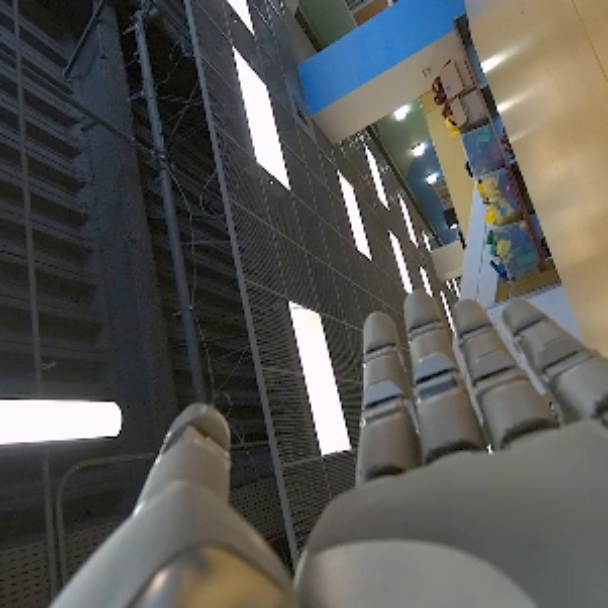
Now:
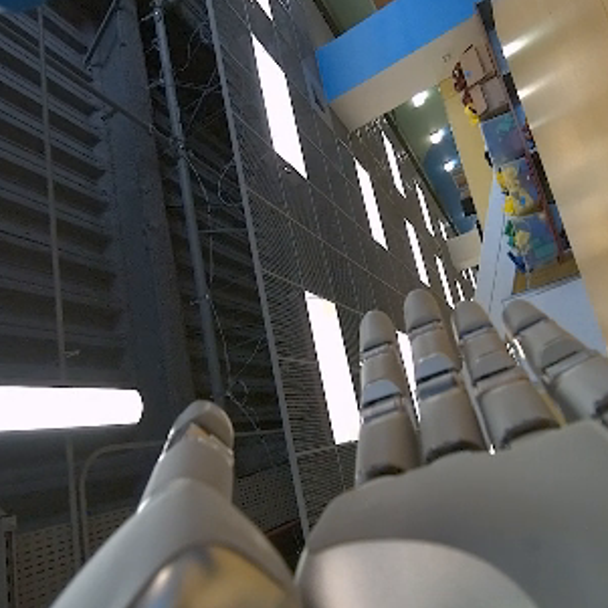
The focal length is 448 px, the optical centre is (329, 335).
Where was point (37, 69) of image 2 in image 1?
[14, 81]
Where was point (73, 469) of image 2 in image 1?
[49, 486]
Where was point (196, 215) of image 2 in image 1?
[179, 227]
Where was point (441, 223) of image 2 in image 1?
[425, 235]
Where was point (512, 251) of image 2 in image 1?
[494, 260]
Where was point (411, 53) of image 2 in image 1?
[391, 67]
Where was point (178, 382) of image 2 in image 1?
[160, 395]
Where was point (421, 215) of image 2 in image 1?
[404, 227]
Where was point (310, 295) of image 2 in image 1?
[294, 306]
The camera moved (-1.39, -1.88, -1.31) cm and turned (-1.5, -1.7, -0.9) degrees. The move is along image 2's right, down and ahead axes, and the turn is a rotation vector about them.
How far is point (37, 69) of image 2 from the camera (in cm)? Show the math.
Same point in image 1: (14, 81)
Lens distortion: small, but non-square pixels can throw off triangulation
Depth by eye ≈ 254.2 cm
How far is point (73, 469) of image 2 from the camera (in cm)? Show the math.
Same point in image 1: (49, 486)
Lens distortion: small, but non-square pixels can throw off triangulation
Depth by eye ≈ 175.0 cm
